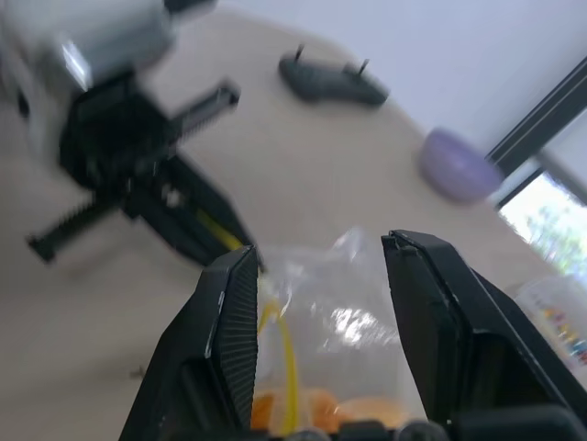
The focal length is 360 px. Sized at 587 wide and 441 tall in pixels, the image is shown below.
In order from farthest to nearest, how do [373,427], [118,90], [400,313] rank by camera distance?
1. [118,90]
2. [400,313]
3. [373,427]

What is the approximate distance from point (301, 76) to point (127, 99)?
374mm

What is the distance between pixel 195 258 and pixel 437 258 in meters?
0.135

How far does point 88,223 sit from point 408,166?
442 mm

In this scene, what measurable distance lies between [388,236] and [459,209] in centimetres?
46.6

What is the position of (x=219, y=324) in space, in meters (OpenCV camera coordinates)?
(-0.013, 0.019, 0.066)

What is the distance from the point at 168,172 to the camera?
17.9 cm

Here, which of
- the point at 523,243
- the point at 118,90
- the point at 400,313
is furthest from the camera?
the point at 523,243

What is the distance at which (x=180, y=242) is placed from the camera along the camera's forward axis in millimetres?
180

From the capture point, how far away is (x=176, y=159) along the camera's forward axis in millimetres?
180

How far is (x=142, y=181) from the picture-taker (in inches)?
6.83

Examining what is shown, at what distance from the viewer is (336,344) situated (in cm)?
24.4

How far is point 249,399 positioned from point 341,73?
1.843 feet

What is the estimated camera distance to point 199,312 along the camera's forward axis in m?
0.069

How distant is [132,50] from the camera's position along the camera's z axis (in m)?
0.121

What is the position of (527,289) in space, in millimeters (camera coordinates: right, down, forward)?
(279, 80, 418)

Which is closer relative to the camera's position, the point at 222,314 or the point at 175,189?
the point at 222,314

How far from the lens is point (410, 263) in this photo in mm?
77

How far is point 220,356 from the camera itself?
2.47 inches

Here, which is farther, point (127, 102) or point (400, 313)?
point (127, 102)

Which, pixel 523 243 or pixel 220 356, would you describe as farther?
pixel 523 243

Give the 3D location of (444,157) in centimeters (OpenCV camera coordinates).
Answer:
(20.8, -8.5, 48.3)

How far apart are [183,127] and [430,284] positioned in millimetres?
142
